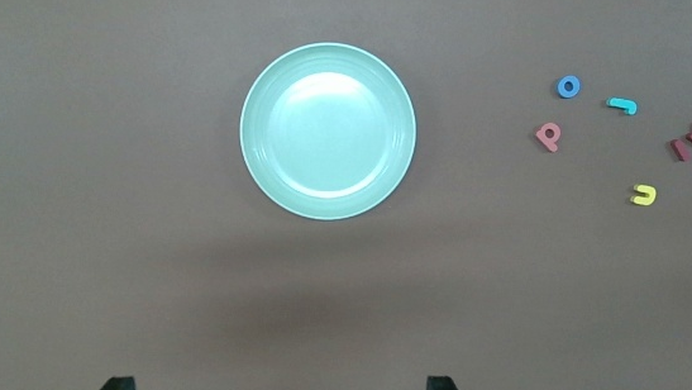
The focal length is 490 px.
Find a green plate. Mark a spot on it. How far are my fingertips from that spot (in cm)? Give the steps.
Where the fingertips would meet: pixel (283, 387), depth ≈ 16.4 cm
Green plate: pixel (328, 127), depth ≈ 56.8 cm
Forward = object depth − fingertip depth = 56.8 − 16.4 = 40.4 cm
Right of the fingertips ≈ 2.7 cm
Down from the fingertips ≈ -14.8 cm
Distance = √(forward² + right² + down²) = √(40.4² + 2.7² + (-14.8)²) = 43.1 cm
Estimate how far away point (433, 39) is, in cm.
55.7
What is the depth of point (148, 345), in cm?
61.6
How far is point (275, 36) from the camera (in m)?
0.557
